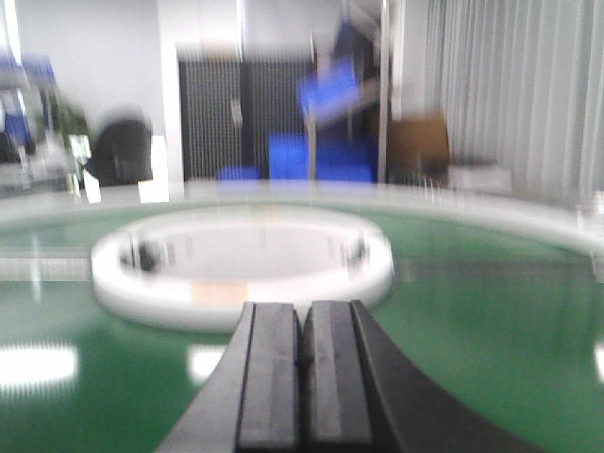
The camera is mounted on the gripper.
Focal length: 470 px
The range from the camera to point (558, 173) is 246.5 cm.
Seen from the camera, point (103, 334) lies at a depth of 63.7 cm.
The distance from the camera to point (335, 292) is 69.4 cm.
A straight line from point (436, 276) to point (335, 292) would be 27.6 cm long.
